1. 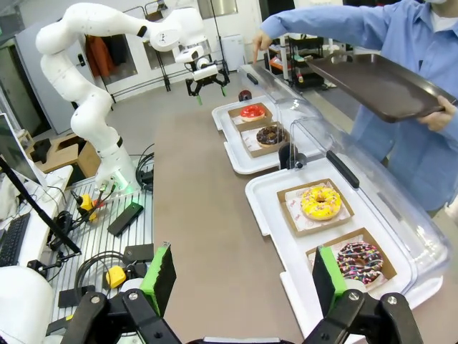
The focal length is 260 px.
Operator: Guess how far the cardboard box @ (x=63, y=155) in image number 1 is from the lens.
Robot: Approx. 7.7 ft
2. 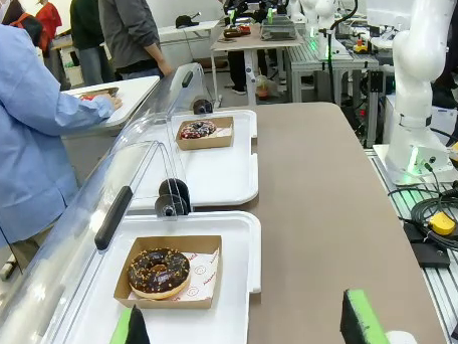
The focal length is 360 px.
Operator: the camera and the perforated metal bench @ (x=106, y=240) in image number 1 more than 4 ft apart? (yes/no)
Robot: No
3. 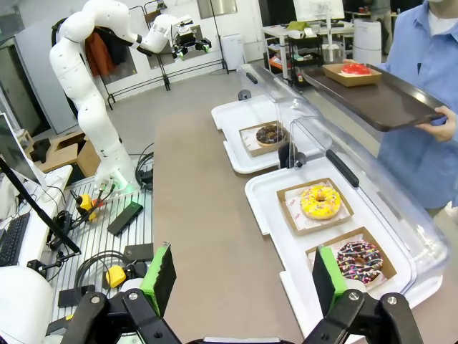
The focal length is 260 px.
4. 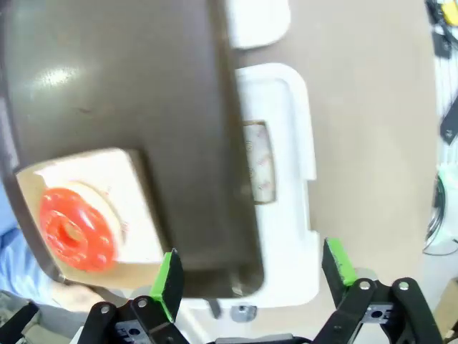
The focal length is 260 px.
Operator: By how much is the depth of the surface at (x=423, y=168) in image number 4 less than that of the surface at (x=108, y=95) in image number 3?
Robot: 11.7 ft
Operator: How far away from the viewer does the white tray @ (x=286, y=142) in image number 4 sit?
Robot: Approx. 1.3 ft
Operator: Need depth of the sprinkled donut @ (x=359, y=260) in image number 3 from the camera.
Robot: Approx. 1.4 ft
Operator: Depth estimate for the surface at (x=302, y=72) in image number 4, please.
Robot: Approx. 1.2 ft
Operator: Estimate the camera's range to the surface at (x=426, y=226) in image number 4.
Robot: Approx. 1.3 ft
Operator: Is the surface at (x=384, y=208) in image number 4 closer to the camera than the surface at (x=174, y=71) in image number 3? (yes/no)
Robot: Yes
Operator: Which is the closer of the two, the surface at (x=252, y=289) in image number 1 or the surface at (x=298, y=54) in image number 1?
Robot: The surface at (x=252, y=289) in image number 1
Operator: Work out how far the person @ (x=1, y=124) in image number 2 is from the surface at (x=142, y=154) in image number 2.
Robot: Approx. 1.6 ft
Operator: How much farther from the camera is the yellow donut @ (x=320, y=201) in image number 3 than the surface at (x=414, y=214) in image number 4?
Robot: 0.5 ft
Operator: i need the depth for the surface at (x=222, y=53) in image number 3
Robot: Approx. 12.8 ft
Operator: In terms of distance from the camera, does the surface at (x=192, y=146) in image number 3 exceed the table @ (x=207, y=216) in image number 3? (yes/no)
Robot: Yes
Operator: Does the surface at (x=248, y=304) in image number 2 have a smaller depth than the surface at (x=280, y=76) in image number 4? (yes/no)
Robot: No
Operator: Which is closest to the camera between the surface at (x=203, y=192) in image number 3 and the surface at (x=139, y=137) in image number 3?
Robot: The surface at (x=203, y=192) in image number 3
